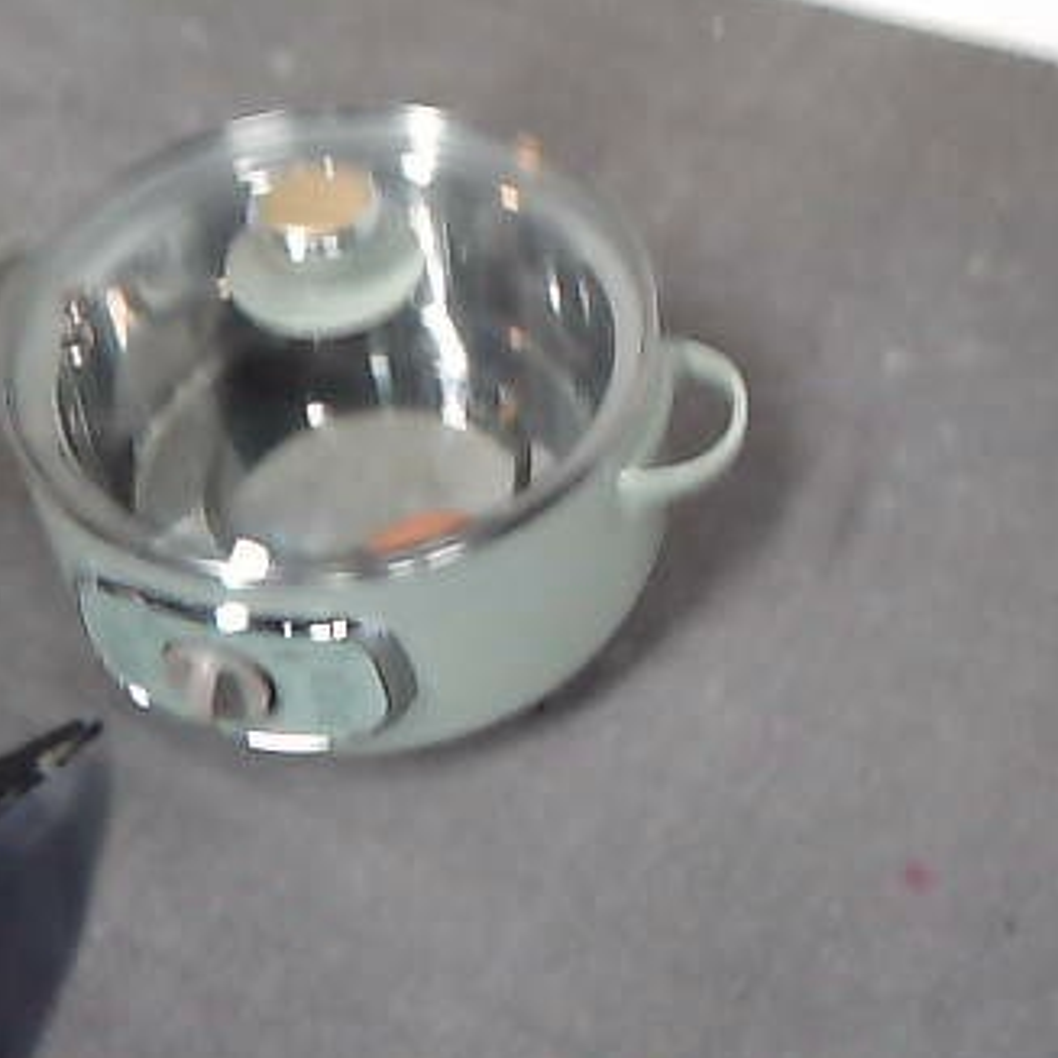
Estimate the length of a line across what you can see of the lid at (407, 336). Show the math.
Physical size ≈ 23.6 cm
Endpoints: (2, 372), (656, 315)
Apparent size = sqrt((656 - 2)^2 + (372 - 315)^2) = 656 px
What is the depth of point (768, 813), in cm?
56.0
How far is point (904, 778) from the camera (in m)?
0.569
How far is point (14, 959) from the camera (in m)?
0.110
